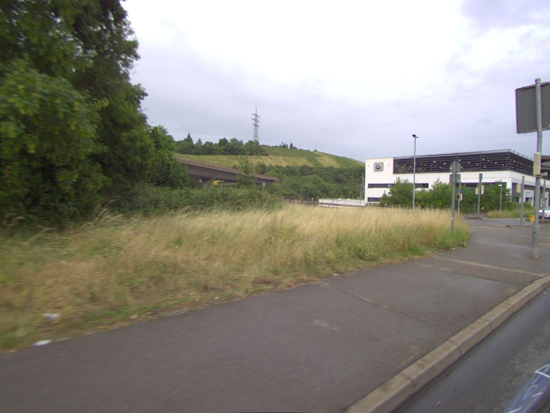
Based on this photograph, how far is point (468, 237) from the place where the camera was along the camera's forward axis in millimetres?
12682

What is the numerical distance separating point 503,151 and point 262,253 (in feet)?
283

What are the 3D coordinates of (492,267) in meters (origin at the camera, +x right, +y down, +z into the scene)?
(4.63, 1.26, 7.33)

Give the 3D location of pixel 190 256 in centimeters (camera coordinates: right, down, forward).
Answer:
(-170, 97, 685)

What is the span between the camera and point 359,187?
32429mm

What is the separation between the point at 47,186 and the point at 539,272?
12.7 meters

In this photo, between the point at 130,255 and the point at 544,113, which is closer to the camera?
the point at 130,255

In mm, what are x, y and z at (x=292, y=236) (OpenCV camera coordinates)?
(421, 682, 8129)

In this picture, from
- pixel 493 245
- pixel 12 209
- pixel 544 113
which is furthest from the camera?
pixel 493 245

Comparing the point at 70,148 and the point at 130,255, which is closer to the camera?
the point at 130,255

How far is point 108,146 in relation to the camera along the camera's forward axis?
13.2m

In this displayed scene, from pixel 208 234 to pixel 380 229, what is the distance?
466cm

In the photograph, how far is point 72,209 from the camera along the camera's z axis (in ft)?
32.2

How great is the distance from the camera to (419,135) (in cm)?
3699

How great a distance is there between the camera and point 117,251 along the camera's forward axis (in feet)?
20.5

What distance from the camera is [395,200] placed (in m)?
49.3

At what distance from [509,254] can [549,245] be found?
342cm

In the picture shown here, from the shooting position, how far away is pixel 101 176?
13.5 m

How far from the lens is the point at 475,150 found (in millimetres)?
79156

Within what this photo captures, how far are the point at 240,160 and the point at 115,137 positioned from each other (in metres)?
21.3

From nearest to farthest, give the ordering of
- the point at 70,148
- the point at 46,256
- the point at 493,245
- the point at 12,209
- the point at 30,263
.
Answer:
the point at 30,263 < the point at 46,256 < the point at 12,209 < the point at 70,148 < the point at 493,245

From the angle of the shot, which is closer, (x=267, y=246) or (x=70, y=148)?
(x=267, y=246)

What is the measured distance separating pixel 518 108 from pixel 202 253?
376 inches
